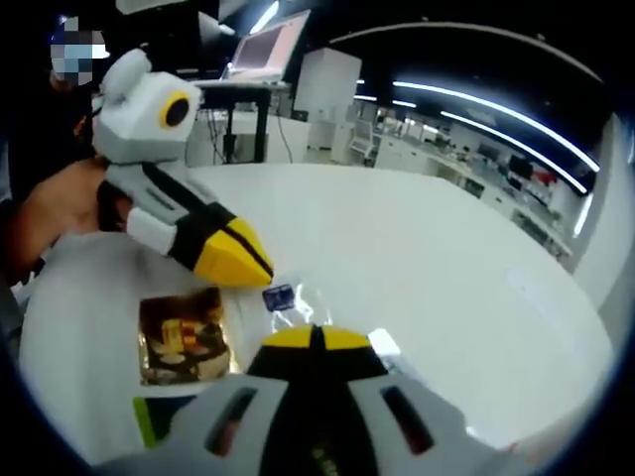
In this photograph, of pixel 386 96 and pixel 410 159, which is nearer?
pixel 410 159

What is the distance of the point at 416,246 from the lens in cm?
25.9

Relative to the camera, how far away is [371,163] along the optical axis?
3.08m

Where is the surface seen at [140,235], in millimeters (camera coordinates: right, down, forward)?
(-102, 0, 88)

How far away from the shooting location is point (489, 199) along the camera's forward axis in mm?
1505

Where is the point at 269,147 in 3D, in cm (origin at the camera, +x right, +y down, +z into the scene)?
(-42.6, -79.5, 172.6)

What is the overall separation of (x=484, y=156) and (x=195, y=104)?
5.34 m

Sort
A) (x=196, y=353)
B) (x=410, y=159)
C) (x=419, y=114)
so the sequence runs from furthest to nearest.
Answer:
(x=419, y=114) > (x=410, y=159) > (x=196, y=353)

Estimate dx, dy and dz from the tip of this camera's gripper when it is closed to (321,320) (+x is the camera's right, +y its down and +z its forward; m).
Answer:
(-0.008, 0.007, 0.015)

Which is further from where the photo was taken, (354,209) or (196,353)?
(354,209)

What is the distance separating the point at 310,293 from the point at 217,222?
89 mm

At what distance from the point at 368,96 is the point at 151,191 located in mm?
5763

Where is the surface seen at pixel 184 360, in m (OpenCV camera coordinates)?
(-0.079, 0.074, 0.089)

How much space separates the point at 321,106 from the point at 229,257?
447.9cm

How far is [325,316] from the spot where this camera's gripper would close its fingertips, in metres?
0.02

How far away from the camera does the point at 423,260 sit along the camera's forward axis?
9.24 inches

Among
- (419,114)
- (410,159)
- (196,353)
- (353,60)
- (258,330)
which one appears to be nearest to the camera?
(196,353)

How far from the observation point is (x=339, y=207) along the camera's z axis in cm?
30.7

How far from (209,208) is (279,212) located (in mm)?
129

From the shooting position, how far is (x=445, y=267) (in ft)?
0.76

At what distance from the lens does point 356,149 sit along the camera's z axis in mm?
3027

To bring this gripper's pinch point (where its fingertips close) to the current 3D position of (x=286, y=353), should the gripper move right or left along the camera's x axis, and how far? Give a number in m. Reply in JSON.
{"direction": "left", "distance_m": 0.025}

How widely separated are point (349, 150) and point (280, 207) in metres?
3.39

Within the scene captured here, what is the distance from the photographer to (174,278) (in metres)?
0.14

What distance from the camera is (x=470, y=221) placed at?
422mm

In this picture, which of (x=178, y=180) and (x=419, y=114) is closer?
(x=178, y=180)

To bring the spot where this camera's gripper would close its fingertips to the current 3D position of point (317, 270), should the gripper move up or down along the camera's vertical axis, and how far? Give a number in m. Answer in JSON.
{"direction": "up", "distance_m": 0.024}
